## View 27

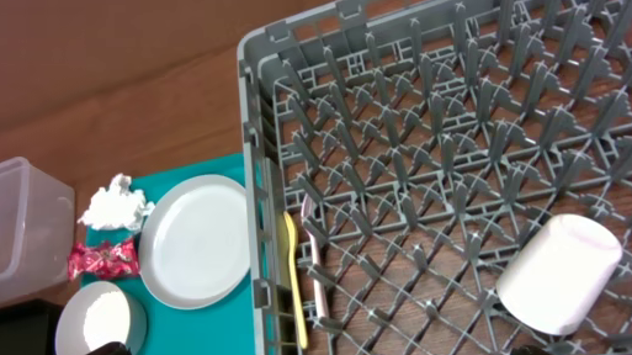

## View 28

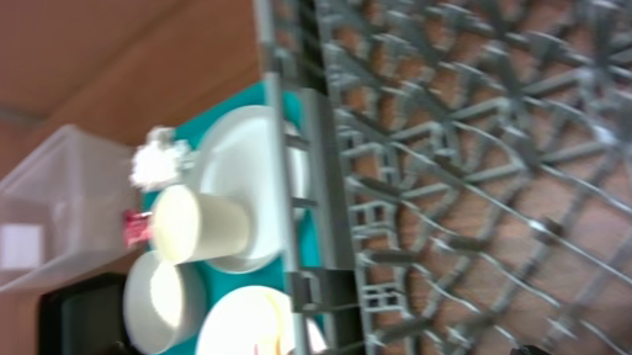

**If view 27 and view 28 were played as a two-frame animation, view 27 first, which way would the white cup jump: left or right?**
Left

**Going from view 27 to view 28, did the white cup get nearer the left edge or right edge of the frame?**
Left edge

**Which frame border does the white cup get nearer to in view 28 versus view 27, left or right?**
Left

